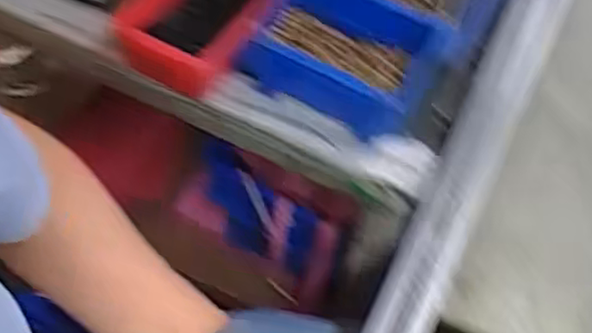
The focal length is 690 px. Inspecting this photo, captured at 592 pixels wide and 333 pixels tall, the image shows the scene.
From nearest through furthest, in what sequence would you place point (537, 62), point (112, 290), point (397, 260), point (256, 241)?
point (112, 290)
point (397, 260)
point (537, 62)
point (256, 241)

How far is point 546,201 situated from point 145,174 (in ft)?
1.589

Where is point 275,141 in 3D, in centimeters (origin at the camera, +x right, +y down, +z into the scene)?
(-1.8, -2.2, 59.7)

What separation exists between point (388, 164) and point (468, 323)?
144 millimetres

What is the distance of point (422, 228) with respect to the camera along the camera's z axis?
571 millimetres

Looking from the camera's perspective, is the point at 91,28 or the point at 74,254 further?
the point at 91,28

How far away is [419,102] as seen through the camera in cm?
61.3

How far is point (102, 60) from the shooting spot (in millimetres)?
627

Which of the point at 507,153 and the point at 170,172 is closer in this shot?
the point at 507,153

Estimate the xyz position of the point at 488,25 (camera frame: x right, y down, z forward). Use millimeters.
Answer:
(187, -137, 671)

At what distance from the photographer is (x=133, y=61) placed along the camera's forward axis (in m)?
0.612

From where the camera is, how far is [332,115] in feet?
1.988

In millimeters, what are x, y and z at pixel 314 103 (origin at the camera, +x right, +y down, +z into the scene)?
(17, -55, 607)

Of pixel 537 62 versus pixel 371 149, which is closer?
pixel 371 149

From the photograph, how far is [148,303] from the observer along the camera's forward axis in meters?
0.413

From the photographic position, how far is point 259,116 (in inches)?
23.61

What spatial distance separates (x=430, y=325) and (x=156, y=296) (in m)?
0.233

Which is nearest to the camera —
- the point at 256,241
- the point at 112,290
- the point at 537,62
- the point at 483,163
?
the point at 112,290

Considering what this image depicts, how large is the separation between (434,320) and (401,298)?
0.031 meters

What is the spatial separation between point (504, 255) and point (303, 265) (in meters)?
0.319

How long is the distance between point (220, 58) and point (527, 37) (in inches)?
12.20

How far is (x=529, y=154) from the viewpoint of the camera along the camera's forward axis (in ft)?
2.108

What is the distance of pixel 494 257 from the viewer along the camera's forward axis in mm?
578
